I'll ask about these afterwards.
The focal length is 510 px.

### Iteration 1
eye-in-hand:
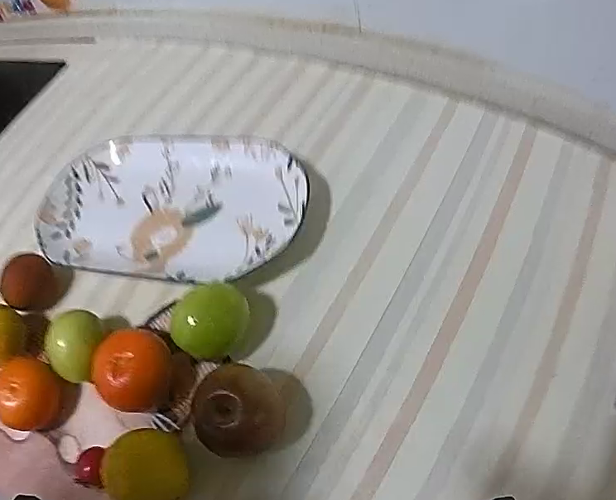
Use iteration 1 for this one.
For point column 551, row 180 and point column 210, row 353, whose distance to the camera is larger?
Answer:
Point column 551, row 180.
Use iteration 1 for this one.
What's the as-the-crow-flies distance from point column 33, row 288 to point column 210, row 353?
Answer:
Roughly 19.0cm.

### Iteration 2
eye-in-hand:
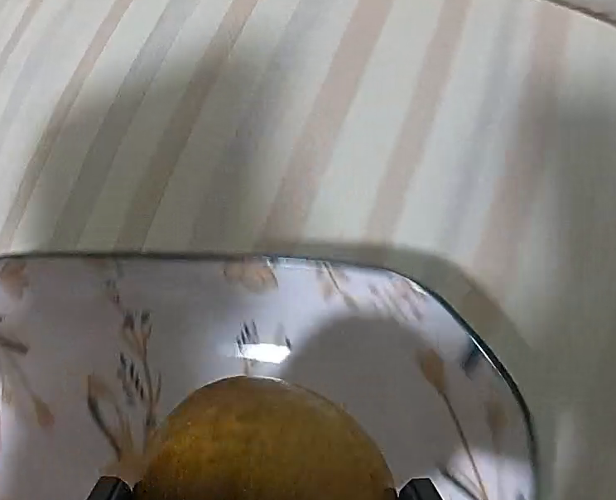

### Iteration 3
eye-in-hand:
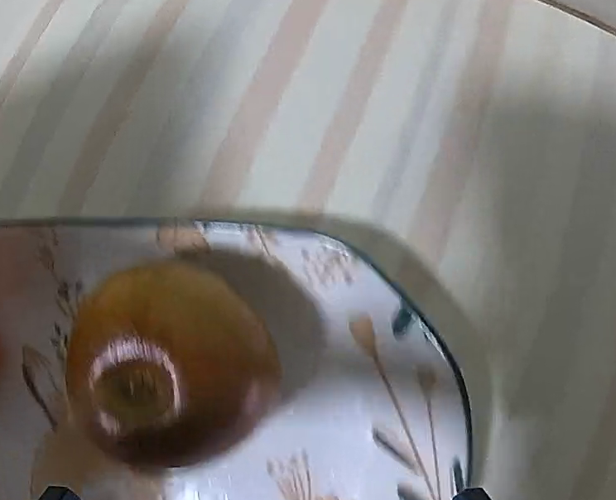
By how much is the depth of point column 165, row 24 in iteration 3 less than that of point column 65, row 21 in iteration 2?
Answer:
4.3cm.
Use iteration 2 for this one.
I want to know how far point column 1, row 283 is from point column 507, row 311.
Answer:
Roughly 21.0cm.

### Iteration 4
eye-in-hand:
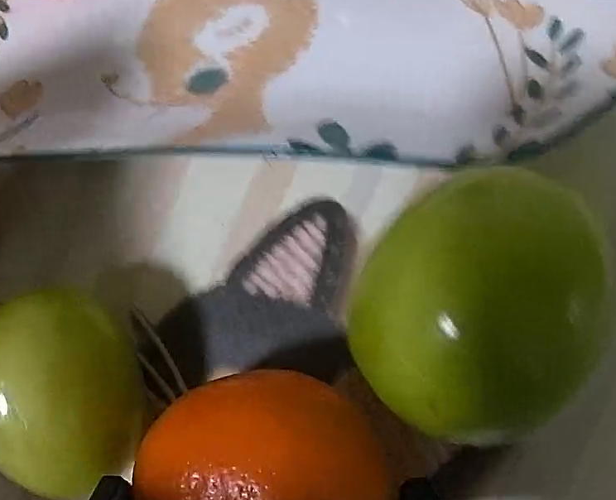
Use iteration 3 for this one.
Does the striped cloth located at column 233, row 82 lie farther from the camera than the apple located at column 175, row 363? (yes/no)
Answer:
Yes.
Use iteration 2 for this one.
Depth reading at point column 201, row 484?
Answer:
Roughly 8.9cm.

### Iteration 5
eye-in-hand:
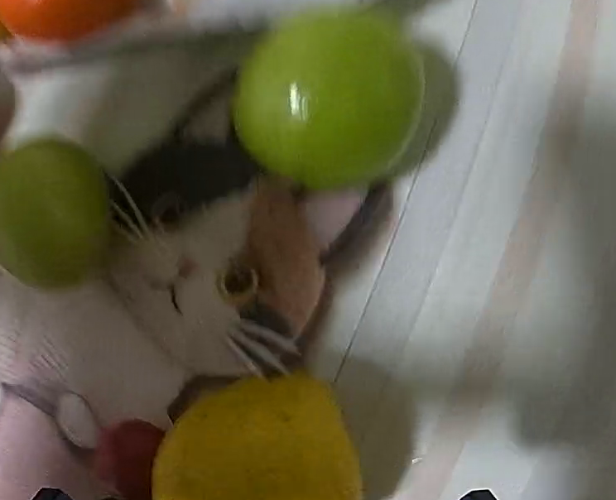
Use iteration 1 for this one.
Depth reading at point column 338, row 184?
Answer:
Roughly 46.4cm.
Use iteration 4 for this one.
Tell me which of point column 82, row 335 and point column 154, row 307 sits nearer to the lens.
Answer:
Point column 82, row 335.
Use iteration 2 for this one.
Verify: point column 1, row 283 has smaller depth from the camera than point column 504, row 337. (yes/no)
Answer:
No.
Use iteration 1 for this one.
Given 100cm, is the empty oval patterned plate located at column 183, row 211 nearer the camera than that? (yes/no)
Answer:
Yes.
